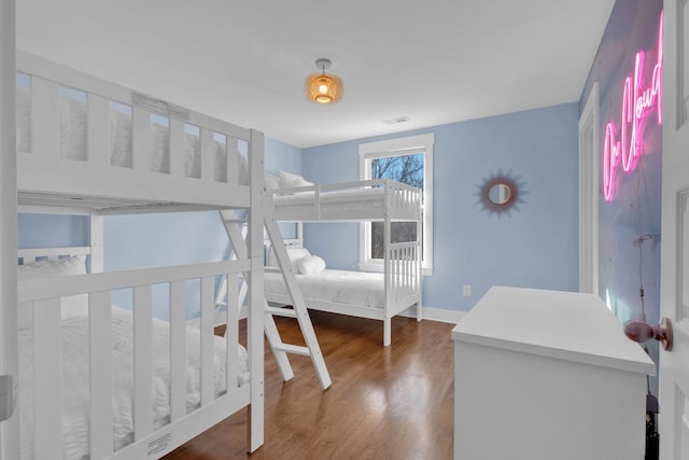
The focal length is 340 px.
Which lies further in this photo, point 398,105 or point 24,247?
point 398,105

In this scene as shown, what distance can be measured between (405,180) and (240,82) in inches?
83.5

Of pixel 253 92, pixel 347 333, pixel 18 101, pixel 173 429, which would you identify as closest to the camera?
pixel 18 101

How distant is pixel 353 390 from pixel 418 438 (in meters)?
0.55

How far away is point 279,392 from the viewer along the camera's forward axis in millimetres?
1996

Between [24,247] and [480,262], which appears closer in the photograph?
[24,247]

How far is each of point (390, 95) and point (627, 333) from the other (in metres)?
2.45

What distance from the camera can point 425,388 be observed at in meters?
2.05

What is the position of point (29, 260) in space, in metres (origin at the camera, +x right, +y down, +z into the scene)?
(-1.97, 0.19, 2.13)

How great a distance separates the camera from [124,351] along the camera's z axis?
1.39 metres

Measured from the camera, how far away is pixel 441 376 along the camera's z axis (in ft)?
7.29

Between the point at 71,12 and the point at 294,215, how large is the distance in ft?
6.76

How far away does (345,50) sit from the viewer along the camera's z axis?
206cm

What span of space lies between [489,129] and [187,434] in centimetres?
337

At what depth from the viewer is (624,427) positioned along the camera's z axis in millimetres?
789

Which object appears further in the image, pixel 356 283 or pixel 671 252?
pixel 356 283

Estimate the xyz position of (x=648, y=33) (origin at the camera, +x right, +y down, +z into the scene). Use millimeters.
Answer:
(1071, -690, 1199)

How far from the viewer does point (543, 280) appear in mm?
3117

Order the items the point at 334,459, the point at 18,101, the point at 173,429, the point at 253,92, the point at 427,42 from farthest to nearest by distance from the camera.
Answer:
the point at 253,92 > the point at 427,42 > the point at 334,459 > the point at 173,429 > the point at 18,101

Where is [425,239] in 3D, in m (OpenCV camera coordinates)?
(0.89, 0.11, 3.72)

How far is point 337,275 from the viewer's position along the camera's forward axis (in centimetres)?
370

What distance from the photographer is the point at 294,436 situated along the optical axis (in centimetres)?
157

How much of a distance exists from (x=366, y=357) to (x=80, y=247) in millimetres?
2191
